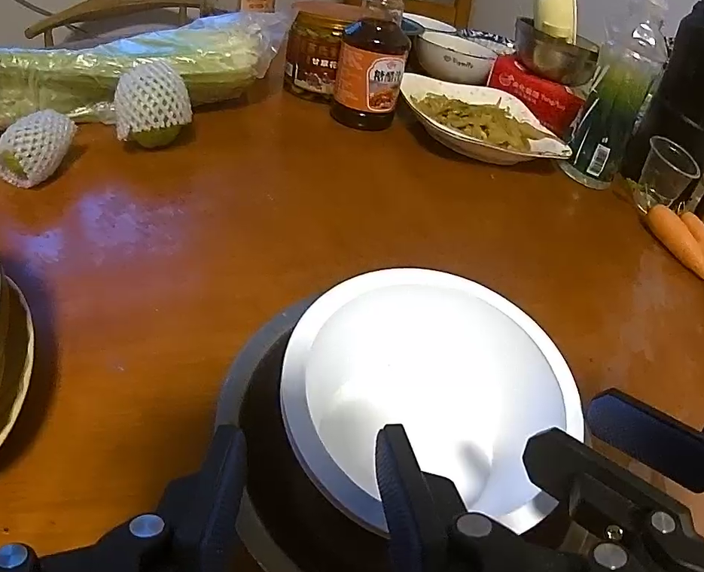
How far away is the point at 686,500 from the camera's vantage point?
7.21 inches

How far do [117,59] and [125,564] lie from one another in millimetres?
380

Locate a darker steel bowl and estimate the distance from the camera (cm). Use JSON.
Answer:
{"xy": [289, 515], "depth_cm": 12.4}

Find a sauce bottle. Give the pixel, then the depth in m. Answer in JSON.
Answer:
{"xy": [372, 62], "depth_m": 0.368}

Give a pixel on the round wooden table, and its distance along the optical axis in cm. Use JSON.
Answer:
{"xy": [243, 213], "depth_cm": 29.7}

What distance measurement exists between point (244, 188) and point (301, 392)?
0.221 meters

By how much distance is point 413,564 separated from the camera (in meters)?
0.071

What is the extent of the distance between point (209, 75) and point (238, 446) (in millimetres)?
342

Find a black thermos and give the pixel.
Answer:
(696, 85)

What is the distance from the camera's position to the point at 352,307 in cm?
16.2

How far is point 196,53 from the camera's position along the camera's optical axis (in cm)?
34.1

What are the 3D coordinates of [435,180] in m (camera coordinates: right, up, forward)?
(0.070, 0.088, 0.374)

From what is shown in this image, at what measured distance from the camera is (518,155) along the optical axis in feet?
1.326

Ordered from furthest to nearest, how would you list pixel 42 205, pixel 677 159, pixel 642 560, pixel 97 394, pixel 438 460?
1. pixel 677 159
2. pixel 42 205
3. pixel 97 394
4. pixel 438 460
5. pixel 642 560

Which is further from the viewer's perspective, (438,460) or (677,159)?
(677,159)

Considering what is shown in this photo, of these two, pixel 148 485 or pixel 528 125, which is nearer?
pixel 148 485

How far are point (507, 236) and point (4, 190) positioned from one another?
38.7 centimetres

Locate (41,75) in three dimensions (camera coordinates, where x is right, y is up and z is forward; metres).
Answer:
(-0.256, 0.185, 0.296)

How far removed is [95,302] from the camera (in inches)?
8.71

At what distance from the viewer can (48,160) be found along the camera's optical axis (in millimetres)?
272

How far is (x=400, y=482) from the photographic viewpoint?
0.090m

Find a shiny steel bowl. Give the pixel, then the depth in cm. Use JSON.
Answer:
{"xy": [431, 372], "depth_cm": 17.1}
